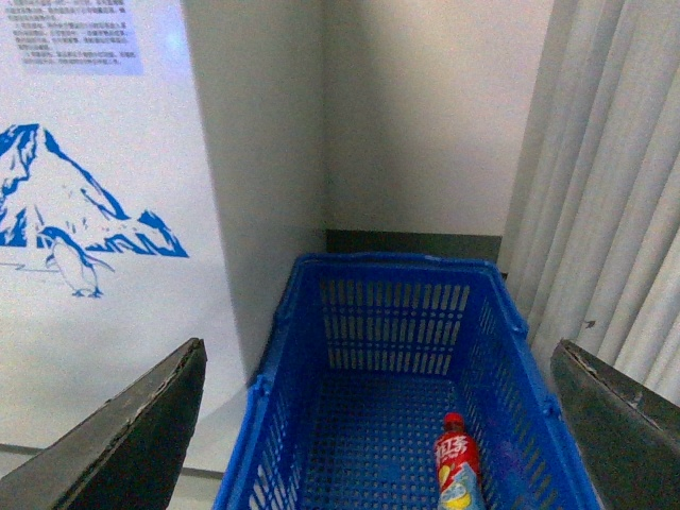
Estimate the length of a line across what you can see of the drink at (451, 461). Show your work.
Physical size ≈ 6.3 cm
Edge pixels: (435, 462), (478, 460)
Size in pixels = √((478 - 435)² + (462 - 460)²) = 43 px
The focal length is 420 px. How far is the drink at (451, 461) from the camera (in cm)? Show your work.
Distance from the camera = focal length · physical size / size in pixels = 420 · 6.3 / 43 = 61.5 cm
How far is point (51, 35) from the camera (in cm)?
29.3
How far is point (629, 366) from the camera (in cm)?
51.1
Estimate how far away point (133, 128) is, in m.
0.320
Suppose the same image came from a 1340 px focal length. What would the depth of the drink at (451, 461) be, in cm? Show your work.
Distance from the camera = focal length · physical size / size in pixels = 1340 · 6.3 / 43 = 196.3 cm
